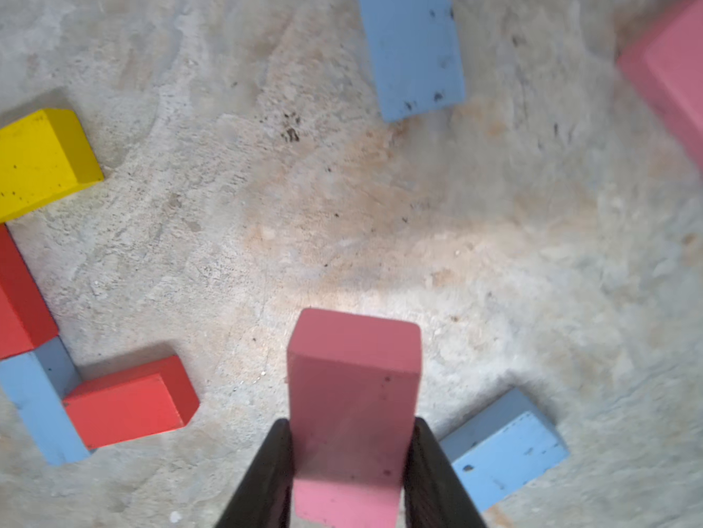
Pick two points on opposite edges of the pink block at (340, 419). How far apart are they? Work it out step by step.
Physical span: about 2.8 cm
Edges: (290, 413), (412, 430)
Apparent span = sqrt((412 - 290)^2 + (430 - 413)^2) = 123 px
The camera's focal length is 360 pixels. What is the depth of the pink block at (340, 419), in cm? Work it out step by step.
Distance from the camera = focal length * physical span / apparent span = 360 * 2.8 / 123 = 8.2 cm
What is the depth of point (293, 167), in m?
0.15
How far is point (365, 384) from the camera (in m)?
0.07
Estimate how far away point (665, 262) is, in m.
0.14
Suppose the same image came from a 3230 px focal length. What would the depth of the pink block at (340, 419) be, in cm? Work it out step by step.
Distance from the camera = focal length * physical span / apparent span = 3230 * 2.8 / 123 = 73.5 cm
